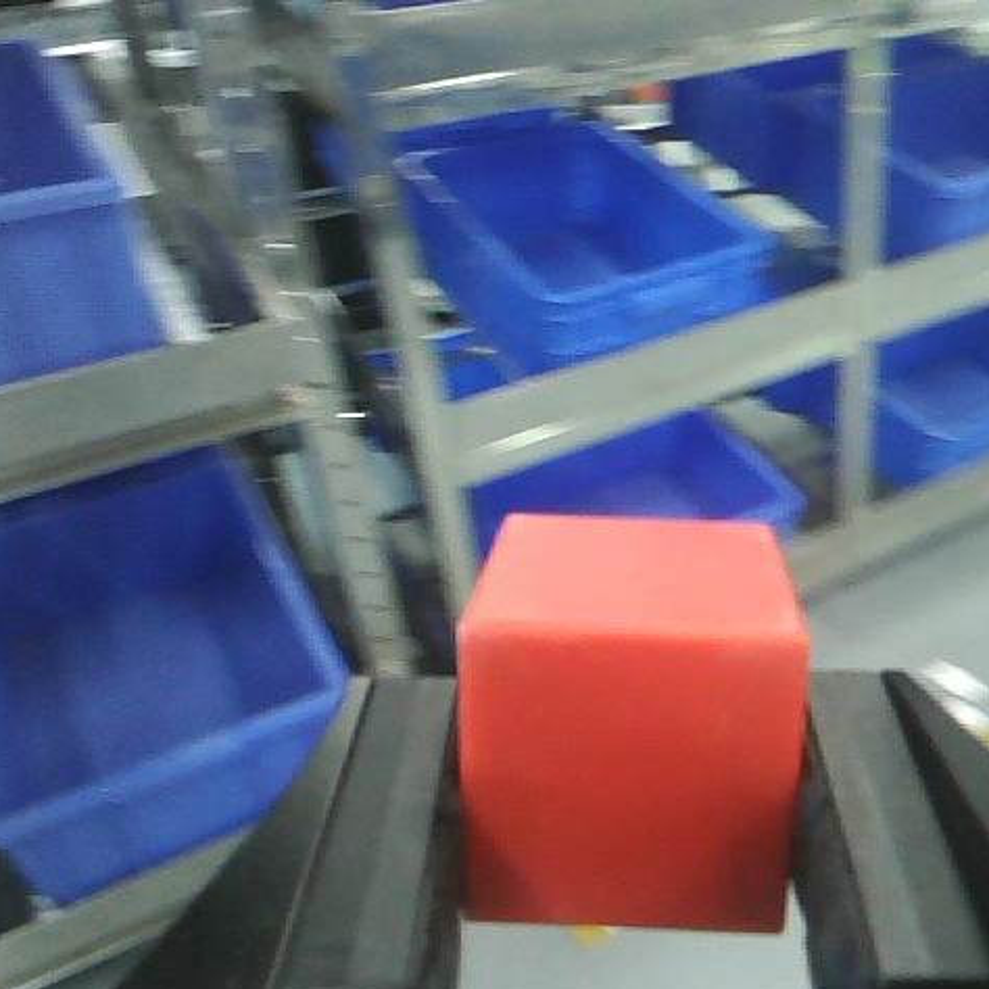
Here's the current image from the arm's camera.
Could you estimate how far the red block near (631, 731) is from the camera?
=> ~9.8 centimetres
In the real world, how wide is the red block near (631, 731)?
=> ~3.4 centimetres
